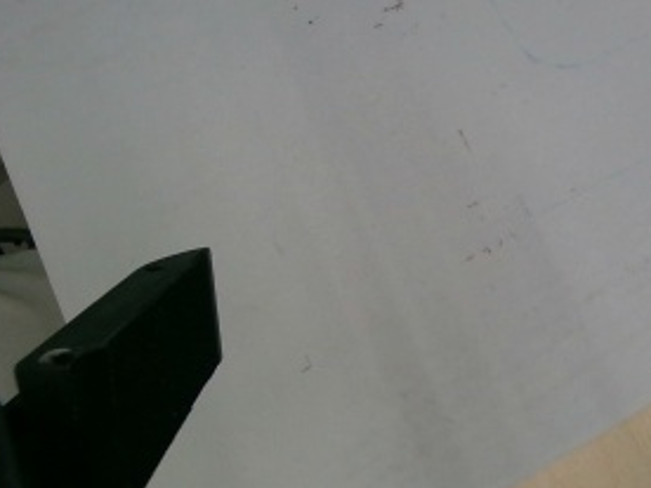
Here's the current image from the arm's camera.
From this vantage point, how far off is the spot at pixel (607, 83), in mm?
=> About 304 millimeters
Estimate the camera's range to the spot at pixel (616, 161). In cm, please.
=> About 29.3 centimeters
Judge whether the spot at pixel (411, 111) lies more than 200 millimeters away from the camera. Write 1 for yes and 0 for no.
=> 1
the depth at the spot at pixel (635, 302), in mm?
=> About 275 millimeters
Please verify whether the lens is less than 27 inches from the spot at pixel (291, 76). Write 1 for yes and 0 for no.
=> 1
